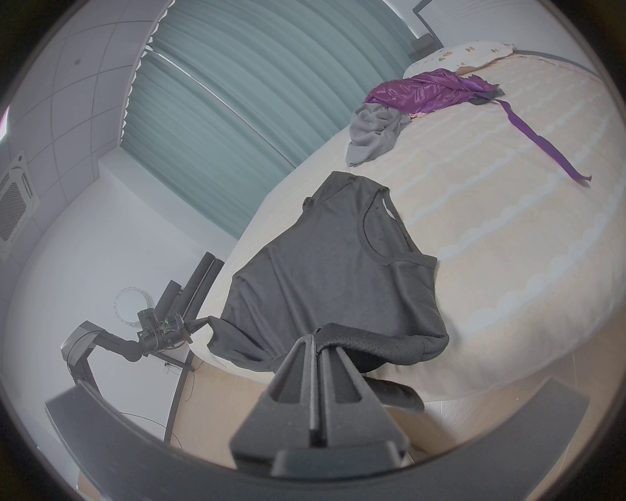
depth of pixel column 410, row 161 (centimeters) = 28.1
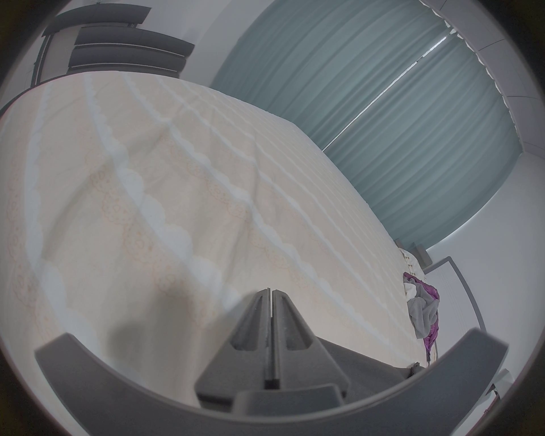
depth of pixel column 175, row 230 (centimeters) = 8.7
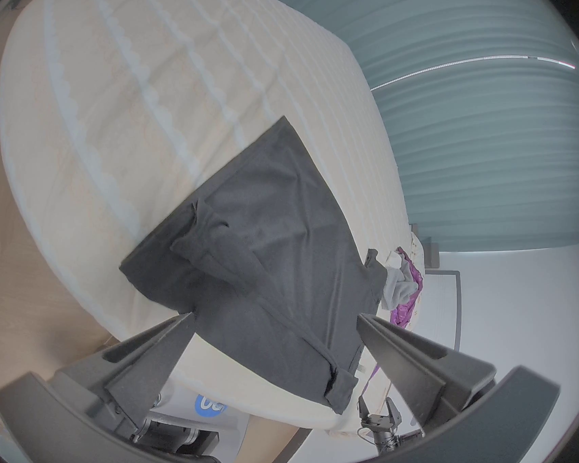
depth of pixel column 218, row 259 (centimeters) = 15.4
